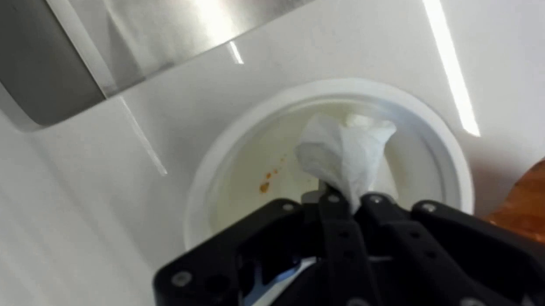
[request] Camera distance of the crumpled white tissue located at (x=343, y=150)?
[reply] 14.1 centimeters
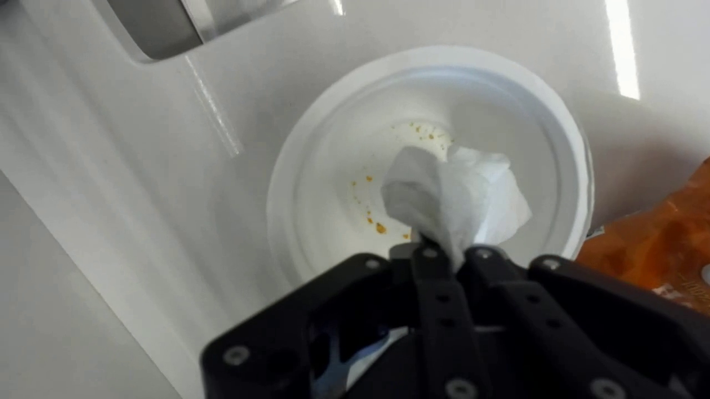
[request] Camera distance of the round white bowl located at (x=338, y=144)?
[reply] 23.5 centimeters
